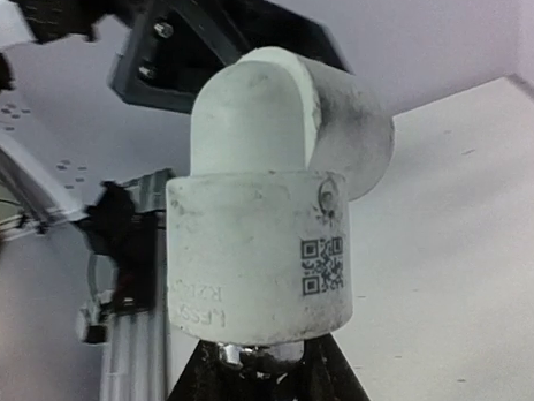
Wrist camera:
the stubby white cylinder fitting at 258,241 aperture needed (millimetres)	37
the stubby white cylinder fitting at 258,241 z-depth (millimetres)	69
